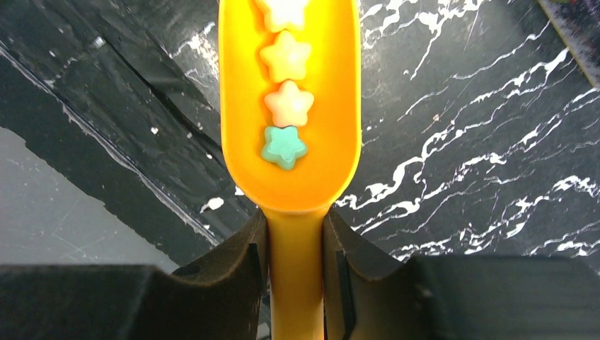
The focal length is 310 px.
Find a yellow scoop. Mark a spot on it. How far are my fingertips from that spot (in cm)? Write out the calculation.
Where the fingertips would meet: pixel (296, 212), depth ≈ 14.9 cm
Yellow scoop: pixel (294, 194), depth ≈ 13.0 cm
Forward = object depth − fingertip depth = 13.0 − 14.9 = -1.9 cm
Right of the fingertips ≈ -0.1 cm
Down from the fingertips ≈ -1.0 cm
Total distance = √(forward² + right² + down²) = √((-1.9)² + (-0.1)² + (-1.0)²) = 2.1 cm
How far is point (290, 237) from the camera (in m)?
0.12
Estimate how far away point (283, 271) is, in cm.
12.8
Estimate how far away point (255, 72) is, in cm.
13.9
